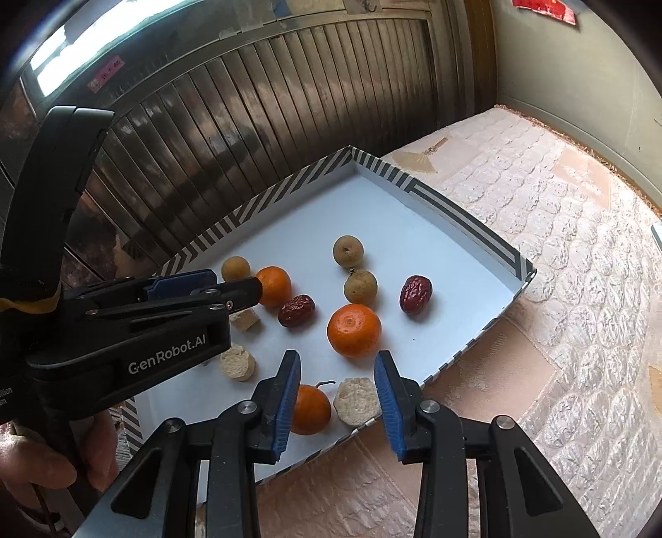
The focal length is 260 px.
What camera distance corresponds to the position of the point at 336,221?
237 millimetres

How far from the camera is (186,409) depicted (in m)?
0.175

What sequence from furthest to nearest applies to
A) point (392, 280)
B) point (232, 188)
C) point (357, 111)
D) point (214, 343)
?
1. point (357, 111)
2. point (232, 188)
3. point (392, 280)
4. point (214, 343)

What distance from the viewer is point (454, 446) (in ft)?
0.183

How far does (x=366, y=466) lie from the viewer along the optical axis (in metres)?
0.129

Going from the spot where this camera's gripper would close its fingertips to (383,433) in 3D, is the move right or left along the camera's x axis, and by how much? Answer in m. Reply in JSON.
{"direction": "right", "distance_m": 0.030}

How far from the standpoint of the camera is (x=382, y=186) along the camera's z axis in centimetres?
24.3

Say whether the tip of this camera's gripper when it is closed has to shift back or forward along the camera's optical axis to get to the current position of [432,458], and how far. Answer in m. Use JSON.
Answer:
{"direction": "back", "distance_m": 0.076}

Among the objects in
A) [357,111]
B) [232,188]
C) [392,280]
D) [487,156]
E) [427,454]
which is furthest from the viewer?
[357,111]

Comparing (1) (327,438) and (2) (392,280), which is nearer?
(1) (327,438)

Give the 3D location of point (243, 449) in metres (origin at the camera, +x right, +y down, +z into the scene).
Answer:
(-0.025, 0.043, 0.058)

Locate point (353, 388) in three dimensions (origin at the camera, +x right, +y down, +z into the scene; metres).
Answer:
(0.012, 0.054, 0.137)

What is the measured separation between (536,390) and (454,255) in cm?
12.1

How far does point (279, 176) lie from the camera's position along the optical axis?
34.8 cm

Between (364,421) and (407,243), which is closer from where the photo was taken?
(364,421)

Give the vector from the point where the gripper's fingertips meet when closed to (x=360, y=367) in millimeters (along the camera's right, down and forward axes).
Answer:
(17, 12, 33)

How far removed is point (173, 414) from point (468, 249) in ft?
0.942

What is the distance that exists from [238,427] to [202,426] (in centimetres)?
1.6

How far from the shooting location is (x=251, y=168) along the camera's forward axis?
12.34 inches

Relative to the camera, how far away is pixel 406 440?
0.066 metres

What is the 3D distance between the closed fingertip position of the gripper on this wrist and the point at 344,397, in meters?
0.024

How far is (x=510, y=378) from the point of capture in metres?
0.131

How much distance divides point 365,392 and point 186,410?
15.5 cm

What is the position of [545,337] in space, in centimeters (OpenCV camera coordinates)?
(15.3, 3.1, 13.5)

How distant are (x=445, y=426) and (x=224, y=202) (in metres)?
0.359

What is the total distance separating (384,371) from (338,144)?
1.274 feet

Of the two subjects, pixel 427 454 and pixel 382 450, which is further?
pixel 382 450
